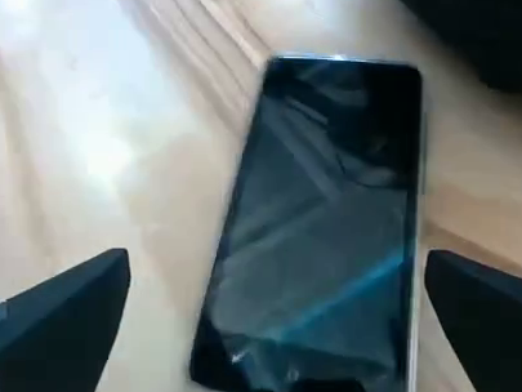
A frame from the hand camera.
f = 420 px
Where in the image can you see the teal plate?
I'd need a view that shows the teal plate, and this one doesn't.
